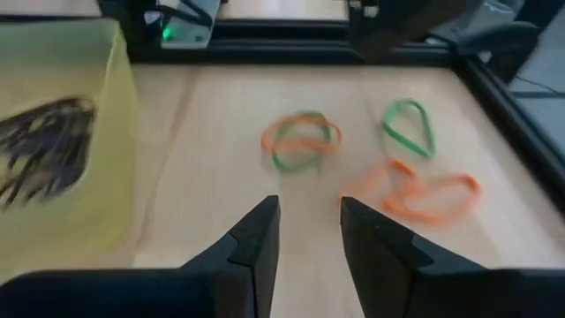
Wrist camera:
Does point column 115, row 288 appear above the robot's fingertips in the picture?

No.

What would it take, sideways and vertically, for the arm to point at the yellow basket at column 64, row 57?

Correction is 20.7 centimetres left and 5.3 centimetres up.

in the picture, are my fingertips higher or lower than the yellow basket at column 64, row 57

The fingertips are lower in the picture.

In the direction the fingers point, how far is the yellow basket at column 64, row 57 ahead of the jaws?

About 17.3 centimetres along the axis.

